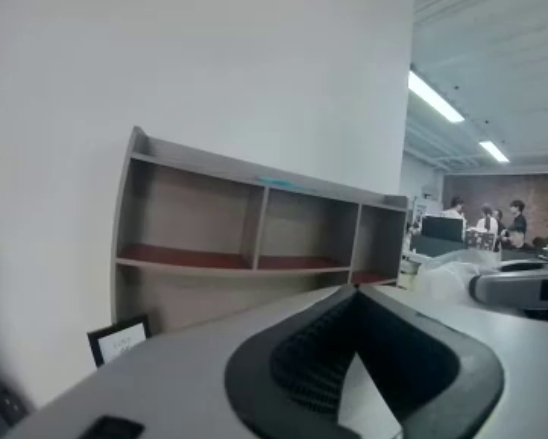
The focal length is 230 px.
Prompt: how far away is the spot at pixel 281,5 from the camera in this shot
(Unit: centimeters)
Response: 59.6 cm

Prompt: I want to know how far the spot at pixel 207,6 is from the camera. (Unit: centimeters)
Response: 53.0 cm

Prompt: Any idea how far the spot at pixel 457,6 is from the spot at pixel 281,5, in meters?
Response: 1.548 m

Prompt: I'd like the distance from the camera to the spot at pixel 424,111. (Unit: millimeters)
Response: 2585 mm

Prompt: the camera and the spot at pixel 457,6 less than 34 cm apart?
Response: no

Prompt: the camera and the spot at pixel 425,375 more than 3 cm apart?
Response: yes

